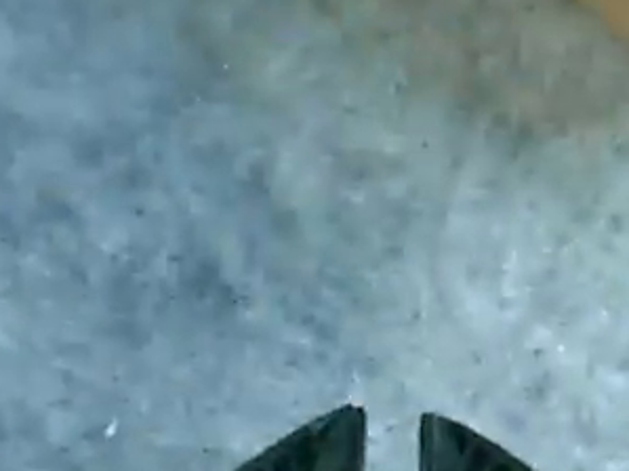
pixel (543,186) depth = 14 centimeters.
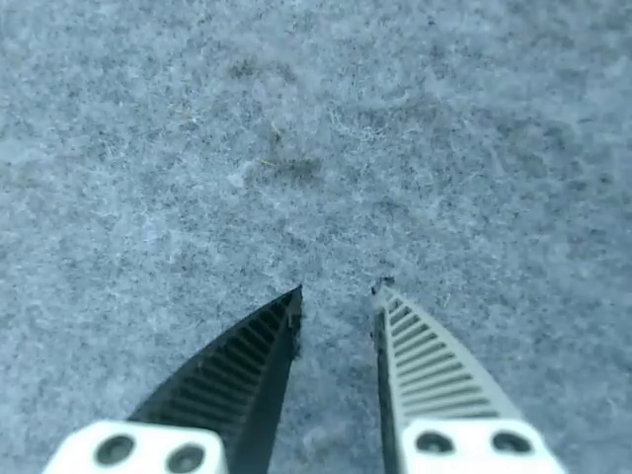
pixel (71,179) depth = 14 centimeters.
